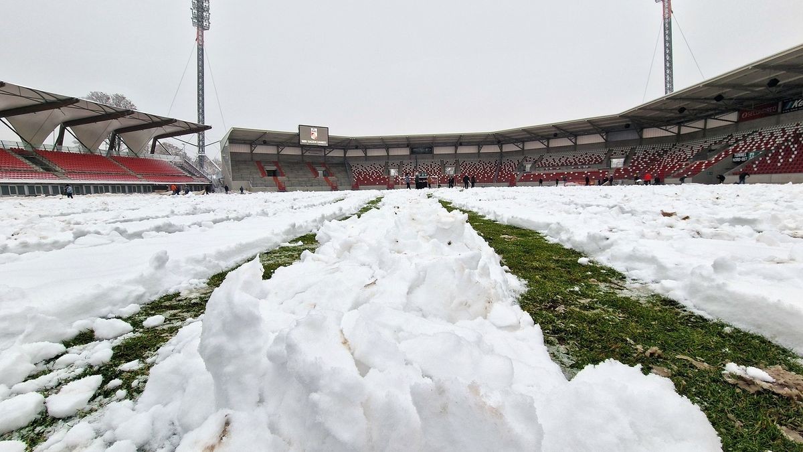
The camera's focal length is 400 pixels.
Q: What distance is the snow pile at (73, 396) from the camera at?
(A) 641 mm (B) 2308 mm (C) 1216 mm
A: C
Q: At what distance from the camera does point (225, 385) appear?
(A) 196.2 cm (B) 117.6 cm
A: B
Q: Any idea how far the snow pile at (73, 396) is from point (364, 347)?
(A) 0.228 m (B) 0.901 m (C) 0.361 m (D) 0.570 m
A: B
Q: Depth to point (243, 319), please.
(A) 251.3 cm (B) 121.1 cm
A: B
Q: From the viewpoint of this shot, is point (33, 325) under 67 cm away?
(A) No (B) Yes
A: A
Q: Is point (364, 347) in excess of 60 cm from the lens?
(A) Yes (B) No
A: A
